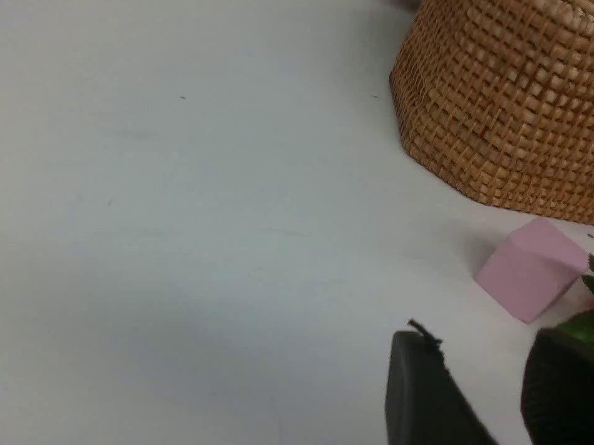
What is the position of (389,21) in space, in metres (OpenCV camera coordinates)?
(0.087, -0.190, 0.544)

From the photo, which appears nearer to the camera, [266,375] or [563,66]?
[266,375]

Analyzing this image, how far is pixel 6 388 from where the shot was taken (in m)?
0.19

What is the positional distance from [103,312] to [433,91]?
0.23 metres

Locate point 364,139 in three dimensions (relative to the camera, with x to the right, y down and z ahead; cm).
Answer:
(4.4, -5.5, 37.6)

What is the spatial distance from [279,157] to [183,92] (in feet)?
0.26

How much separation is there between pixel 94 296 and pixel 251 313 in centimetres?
6.6

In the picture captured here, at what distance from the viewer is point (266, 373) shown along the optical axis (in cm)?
22.6

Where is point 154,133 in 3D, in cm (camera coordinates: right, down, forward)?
(-8.1, -5.1, 31.8)

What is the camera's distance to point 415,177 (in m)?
0.36

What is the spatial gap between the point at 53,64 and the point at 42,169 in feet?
0.33

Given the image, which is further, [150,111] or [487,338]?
[150,111]

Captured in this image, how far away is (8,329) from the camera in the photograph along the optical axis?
20.7cm

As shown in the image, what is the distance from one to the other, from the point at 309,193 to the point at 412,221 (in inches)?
2.39

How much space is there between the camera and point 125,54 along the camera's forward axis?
0.37m

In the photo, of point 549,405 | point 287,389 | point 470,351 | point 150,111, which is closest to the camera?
point 549,405

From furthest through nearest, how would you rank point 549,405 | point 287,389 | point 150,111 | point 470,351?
point 150,111
point 470,351
point 287,389
point 549,405

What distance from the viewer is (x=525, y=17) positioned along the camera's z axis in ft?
0.93

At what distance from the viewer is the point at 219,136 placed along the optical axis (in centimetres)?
33.4

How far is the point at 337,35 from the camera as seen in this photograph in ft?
1.60

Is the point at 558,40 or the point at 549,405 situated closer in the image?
the point at 549,405

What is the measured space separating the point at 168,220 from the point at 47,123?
9.4 cm

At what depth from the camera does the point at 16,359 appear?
0.20m
